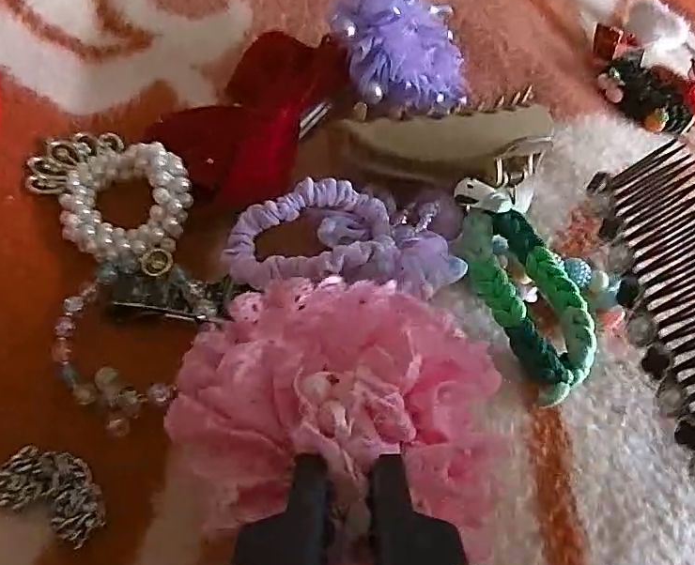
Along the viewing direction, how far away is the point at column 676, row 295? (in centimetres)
16.6 cm

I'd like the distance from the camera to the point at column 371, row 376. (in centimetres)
13.2 cm

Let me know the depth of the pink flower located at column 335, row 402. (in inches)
5.0 in

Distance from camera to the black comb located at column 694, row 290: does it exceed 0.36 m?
no

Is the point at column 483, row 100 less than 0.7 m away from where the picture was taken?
yes

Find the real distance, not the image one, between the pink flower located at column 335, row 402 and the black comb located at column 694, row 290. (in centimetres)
12.3 cm

